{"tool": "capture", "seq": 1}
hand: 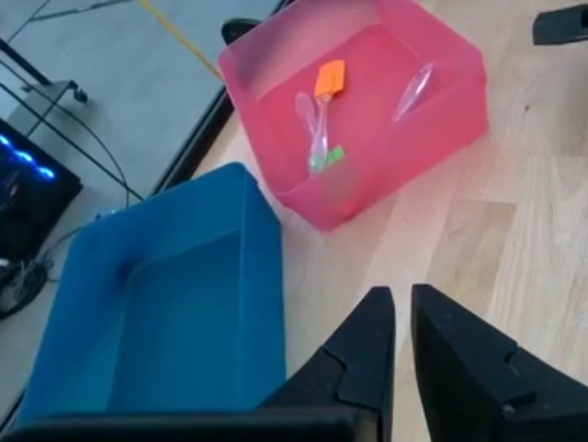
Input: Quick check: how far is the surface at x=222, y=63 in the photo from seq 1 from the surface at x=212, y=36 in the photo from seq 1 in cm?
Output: 245.0cm
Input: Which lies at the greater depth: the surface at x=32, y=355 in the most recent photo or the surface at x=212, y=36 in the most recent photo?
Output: the surface at x=212, y=36 in the most recent photo
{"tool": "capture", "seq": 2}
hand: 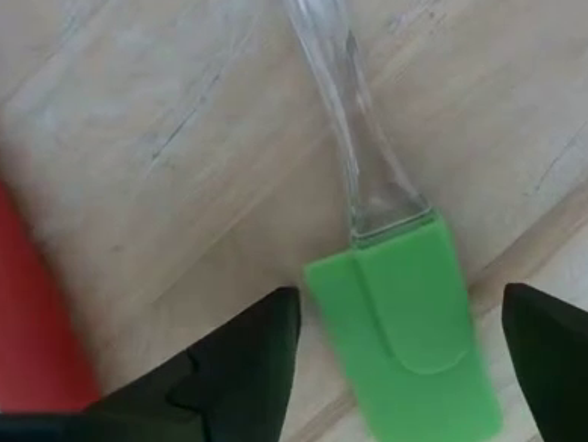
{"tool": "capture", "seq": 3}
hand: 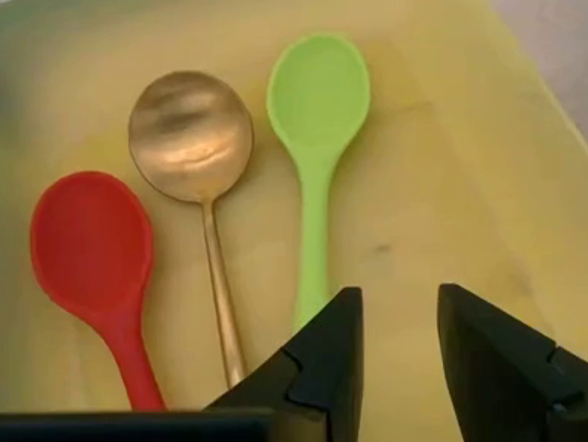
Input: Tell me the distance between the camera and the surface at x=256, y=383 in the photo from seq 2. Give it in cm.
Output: 7.7cm
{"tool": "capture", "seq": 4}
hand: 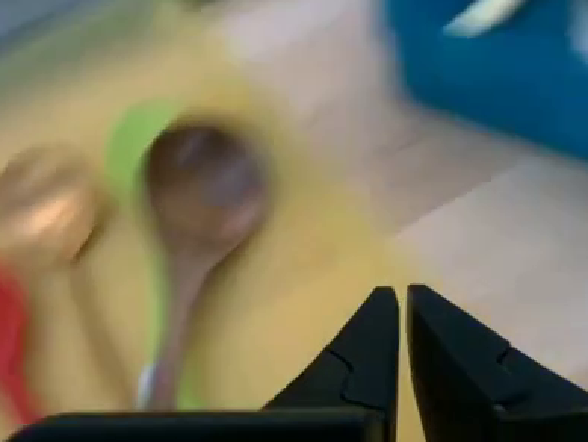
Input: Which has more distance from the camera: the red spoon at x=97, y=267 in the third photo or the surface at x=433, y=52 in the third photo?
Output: the surface at x=433, y=52 in the third photo
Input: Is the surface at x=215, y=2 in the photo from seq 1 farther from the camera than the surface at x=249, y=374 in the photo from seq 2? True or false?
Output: true
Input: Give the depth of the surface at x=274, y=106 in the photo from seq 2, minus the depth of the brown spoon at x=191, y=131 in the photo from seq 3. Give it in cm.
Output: -11.4cm
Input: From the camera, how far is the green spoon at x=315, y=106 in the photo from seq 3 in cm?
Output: 18.9cm
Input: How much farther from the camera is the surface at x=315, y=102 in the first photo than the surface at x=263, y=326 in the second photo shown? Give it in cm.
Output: 42.6cm
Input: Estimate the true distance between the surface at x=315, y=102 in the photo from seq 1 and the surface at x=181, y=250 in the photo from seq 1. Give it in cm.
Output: 20.0cm
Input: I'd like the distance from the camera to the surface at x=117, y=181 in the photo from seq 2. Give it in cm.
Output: 8.8cm
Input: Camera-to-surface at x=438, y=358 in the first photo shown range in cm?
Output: 8.0cm
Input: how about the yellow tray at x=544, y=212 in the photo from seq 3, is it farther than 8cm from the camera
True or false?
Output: true
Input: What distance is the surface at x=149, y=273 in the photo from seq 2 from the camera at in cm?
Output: 9.2cm
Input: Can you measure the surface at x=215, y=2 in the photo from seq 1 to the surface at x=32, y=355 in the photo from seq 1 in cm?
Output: 218.5cm
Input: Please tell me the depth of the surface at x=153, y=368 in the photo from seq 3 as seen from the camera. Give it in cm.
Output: 18.1cm
